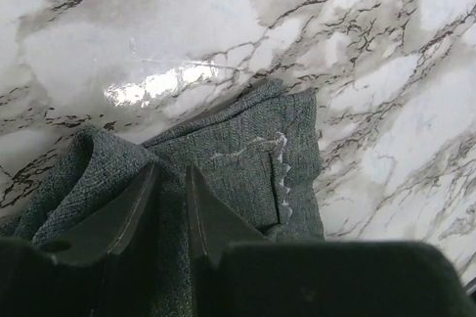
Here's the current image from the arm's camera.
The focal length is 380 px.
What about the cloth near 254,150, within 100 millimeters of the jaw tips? Yes.
